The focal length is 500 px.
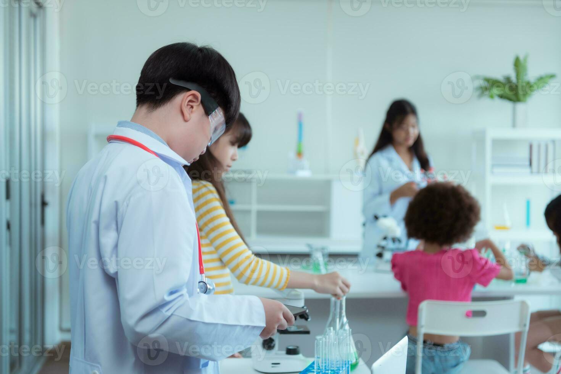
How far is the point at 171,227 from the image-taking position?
2.38ft

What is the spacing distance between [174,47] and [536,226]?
4310 millimetres

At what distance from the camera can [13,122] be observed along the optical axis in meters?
2.76

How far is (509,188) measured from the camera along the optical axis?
172 inches

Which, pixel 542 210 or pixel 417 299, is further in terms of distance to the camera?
pixel 542 210

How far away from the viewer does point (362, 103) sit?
428 centimetres

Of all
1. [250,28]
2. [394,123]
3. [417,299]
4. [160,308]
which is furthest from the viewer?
[250,28]

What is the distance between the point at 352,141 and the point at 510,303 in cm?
260

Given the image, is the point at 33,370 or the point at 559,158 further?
the point at 559,158

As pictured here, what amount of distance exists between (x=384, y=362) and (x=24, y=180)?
2.73m

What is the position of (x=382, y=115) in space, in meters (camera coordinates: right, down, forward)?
(0.87, -0.61, 4.28)

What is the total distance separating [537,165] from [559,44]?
118cm

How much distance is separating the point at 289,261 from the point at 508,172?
6.31ft

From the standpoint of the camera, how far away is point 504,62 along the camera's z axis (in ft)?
14.3

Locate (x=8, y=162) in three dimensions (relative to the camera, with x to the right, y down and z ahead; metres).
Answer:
(-1.44, -0.13, 2.66)

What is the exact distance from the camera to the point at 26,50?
3.06 meters

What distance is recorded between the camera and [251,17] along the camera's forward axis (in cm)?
414

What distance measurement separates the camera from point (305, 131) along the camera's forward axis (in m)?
4.23

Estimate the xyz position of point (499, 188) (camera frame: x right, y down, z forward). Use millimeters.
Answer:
(1906, 15, 4363)

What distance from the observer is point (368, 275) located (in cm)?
246

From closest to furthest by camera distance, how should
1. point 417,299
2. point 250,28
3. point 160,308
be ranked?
1. point 160,308
2. point 417,299
3. point 250,28

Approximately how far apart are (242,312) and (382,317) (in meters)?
1.70

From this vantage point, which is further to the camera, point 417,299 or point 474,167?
point 474,167
